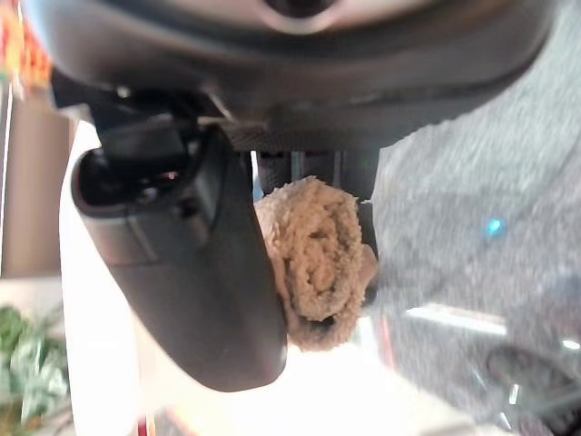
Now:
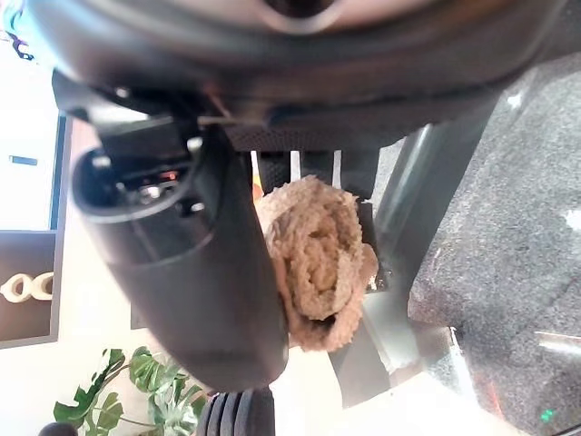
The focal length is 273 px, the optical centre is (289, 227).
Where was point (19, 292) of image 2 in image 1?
out of view
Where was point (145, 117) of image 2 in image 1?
moved
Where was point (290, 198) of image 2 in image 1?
moved
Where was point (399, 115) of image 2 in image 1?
on the gripper
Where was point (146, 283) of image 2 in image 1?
on the gripper
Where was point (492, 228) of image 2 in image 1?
[425, 182]
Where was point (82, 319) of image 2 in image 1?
out of view
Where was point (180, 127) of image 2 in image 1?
on the gripper
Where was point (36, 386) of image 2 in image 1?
out of view
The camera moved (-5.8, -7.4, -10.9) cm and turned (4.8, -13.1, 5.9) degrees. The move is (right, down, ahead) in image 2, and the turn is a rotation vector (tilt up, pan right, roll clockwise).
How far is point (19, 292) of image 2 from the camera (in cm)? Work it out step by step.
In image 1: out of view, so can't triangulate
Depth ~ 118.9 cm
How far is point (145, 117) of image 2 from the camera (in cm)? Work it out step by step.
In image 1: it moved, so can't triangulate
Depth ~ 5.1 cm
